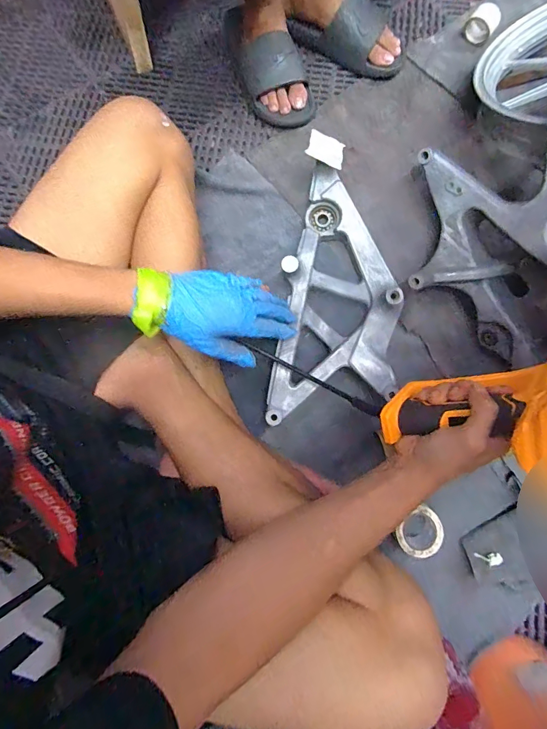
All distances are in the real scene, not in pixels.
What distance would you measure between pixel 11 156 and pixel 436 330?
0.739 m

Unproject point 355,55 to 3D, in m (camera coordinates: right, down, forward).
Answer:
(0.140, -0.526, 0.566)

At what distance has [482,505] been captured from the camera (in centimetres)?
54.5

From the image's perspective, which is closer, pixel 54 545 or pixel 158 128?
pixel 54 545

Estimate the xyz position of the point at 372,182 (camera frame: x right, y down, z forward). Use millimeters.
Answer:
(165, -304, 582)

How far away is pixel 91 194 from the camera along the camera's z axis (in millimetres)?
457

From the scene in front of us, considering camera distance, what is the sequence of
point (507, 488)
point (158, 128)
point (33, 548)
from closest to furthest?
1. point (33, 548)
2. point (158, 128)
3. point (507, 488)

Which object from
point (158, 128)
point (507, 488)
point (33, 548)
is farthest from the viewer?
point (507, 488)

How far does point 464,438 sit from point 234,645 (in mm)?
257

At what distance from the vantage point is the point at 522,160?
0.528 meters

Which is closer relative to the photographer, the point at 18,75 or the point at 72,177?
the point at 72,177

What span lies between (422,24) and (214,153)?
0.447 metres

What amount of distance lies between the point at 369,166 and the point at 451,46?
0.281 meters

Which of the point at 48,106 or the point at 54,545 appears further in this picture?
the point at 48,106

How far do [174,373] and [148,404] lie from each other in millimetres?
46

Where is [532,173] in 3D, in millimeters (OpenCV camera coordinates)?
(406, -301, 531)

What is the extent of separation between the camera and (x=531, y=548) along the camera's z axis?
0.487 metres

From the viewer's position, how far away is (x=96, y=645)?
33.4cm

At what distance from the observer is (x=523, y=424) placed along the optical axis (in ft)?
1.032

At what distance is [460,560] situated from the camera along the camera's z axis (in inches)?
20.86

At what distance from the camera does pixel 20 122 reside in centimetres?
62.5

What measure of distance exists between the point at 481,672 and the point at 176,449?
44.2 centimetres

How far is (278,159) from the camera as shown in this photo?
1.898 feet
